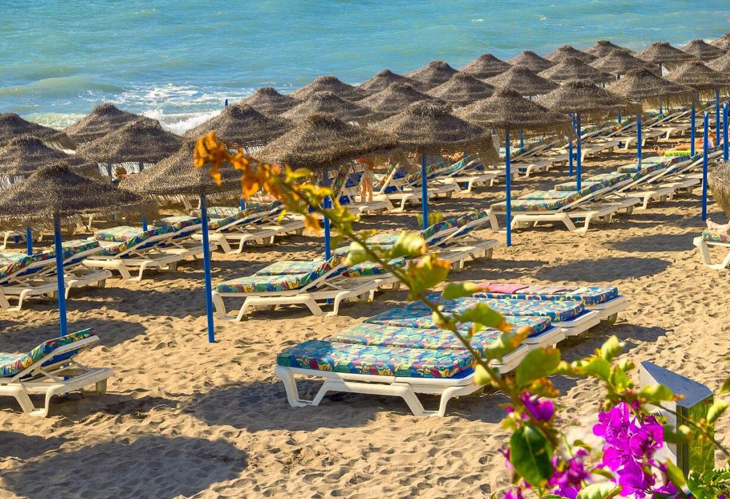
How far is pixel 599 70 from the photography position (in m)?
20.3

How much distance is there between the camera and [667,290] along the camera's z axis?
41.6 feet

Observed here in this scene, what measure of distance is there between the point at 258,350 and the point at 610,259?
4597 millimetres

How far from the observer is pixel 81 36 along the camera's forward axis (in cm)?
5632

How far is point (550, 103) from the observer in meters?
16.5

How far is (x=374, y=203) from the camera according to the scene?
17399mm

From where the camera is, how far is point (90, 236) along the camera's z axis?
16.3m

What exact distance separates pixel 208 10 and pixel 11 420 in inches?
2395

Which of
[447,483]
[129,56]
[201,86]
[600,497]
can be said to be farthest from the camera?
[129,56]

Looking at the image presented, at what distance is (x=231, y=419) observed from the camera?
9.98 meters

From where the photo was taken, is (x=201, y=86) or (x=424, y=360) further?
(x=201, y=86)

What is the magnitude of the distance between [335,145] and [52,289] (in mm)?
3706

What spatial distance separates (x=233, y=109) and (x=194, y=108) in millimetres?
19332

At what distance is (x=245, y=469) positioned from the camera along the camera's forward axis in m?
8.93

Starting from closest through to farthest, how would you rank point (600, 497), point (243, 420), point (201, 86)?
point (600, 497) < point (243, 420) < point (201, 86)

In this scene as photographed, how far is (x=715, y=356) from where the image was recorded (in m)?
10.2

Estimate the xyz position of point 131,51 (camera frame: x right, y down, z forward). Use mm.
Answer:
(-9429, -8019, 50871)

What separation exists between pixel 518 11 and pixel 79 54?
25522 millimetres

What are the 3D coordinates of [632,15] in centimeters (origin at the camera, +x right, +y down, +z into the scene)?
(1291, -1128, 5994)

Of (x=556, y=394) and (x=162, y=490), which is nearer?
(x=556, y=394)

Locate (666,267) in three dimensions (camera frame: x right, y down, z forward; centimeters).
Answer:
(329, 19, 1369)

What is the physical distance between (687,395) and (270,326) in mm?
9654

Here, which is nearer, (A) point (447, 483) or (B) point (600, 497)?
(B) point (600, 497)
